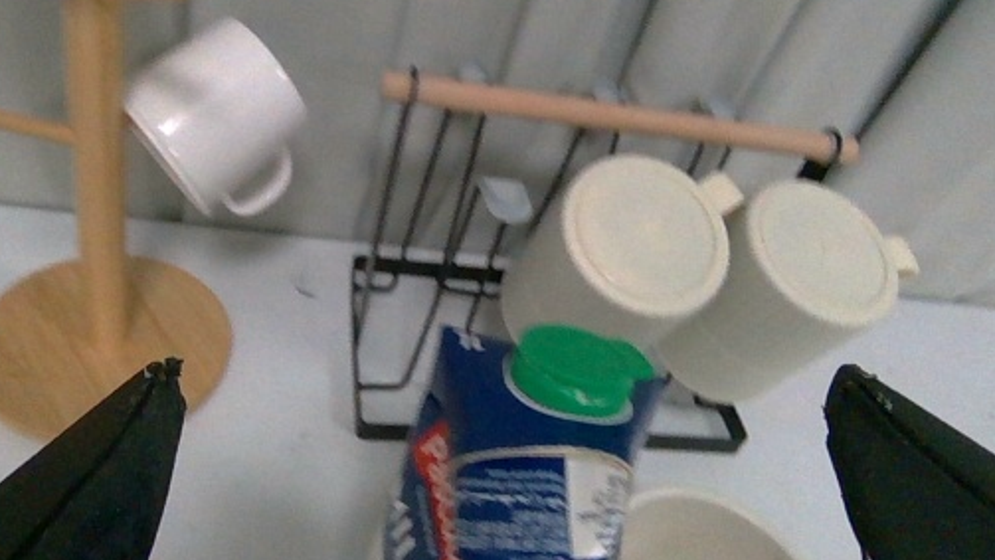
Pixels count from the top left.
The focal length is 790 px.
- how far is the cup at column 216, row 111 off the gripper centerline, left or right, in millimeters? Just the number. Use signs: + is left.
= +95
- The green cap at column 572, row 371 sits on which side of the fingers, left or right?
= right
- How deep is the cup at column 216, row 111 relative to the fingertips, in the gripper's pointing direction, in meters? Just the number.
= 0.238
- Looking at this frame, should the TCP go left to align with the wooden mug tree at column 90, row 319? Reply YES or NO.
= YES.
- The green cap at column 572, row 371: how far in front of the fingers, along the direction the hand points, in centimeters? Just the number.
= 7.1
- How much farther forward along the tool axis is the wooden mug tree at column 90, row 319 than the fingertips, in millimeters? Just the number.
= 234
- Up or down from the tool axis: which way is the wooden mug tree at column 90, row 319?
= down
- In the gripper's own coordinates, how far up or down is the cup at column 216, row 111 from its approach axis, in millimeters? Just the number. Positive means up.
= -67
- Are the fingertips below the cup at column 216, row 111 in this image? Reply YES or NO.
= YES.
